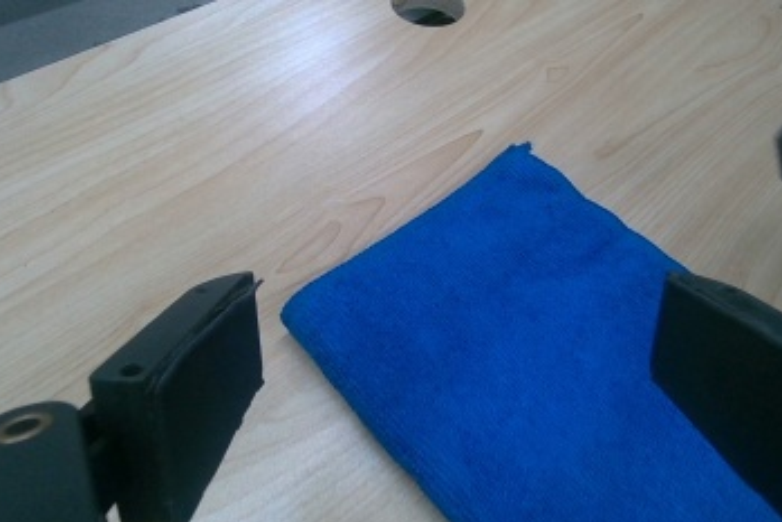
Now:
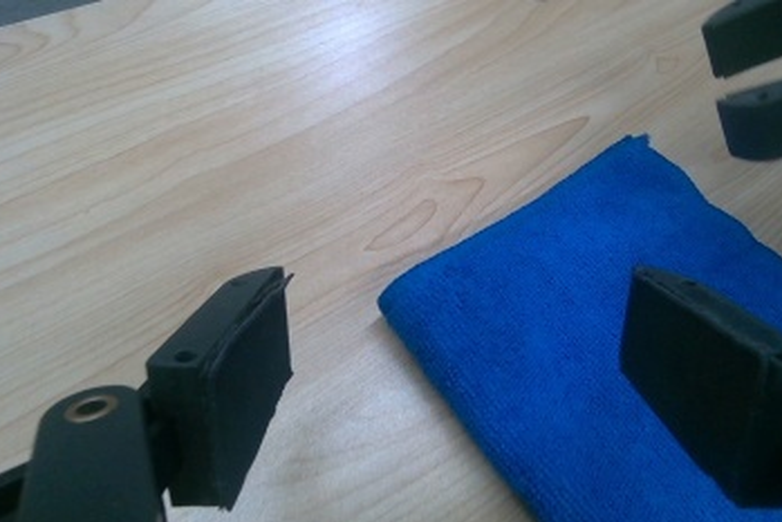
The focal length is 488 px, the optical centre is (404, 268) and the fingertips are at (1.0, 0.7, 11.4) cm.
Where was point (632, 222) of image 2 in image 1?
[514, 223]
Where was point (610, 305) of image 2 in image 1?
[494, 299]
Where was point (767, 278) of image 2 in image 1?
[636, 261]
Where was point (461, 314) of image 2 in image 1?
[349, 321]
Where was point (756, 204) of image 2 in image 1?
[632, 196]
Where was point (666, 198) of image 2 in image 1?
[545, 198]
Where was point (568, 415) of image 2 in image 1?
[450, 399]
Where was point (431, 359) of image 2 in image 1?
[325, 362]
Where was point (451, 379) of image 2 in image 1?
[342, 378]
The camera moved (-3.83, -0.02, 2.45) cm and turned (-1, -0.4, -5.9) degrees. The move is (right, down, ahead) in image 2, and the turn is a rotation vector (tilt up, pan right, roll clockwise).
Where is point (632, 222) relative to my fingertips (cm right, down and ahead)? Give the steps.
In image 1: (514, 223)
Lens distortion: small
Corrected for the turn = (514, 223) rotated by (1, 0.4, 5.9) degrees = (522, 226)
Parallax in x = 522 - 632 = -110 px
Pixels from centre = 522 - 404 = 118 px
Depth = (focal length * move right - pixels from centre * move ahead) / parallax = (488 * (-3.83) - 118 * 2.45) / (-110) = (-1869.04 - 289.1) / (-110) = -2158.14 / (-110) = 19.6 cm
Right of the camera = (x - centre x) * depth / focal length = (632 - 404) * 19.6 / 488 = 9.2 cm
Down from the camera = (y - centre y) * depth / focal length = (222 - 268) * 19.6 / 488 = -1.8 cm
From the fingertips = (right, down, depth) - fingertips = (9.2, -1.8, 19.6) - (1.0, 0.7, 11.4) = (8.2, -2.5, 8.2) cm
If I closed now, would that point be between the fingertips? no
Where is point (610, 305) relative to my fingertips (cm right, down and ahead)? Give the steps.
In image 1: (494, 299)
Lens distortion: small
Corrected for the turn = (494, 299) rotated by (1, 0.4, 5.9) degrees = (494, 300)
Parallax in x = 494 - 610 = -116 px
Pixels from centre = 494 - 404 = 90 px
Depth = (focal length * move right - pixels from centre * move ahead) / parallax = (488 * (-3.83) - 90 * 2.45) / (-116) = (-1869.04 - 220.5) / (-116) = -2089.54 / (-116) = 18.0 cm
Right of the camera = (x - centre x) * depth / focal length = (610 - 404) * 18.0 / 488 = 7.6 cm
Down from the camera = (y - centre y) * depth / focal length = (305 - 268) * 18.0 / 488 = 1.4 cm
From the fingertips = (right, down, depth) - fingertips = (7.6, 1.4, 18.0) - (1.0, 0.7, 11.4) = (6.6, 0.7, 6.6) cm
If I closed now, would that point be between the fingertips? no
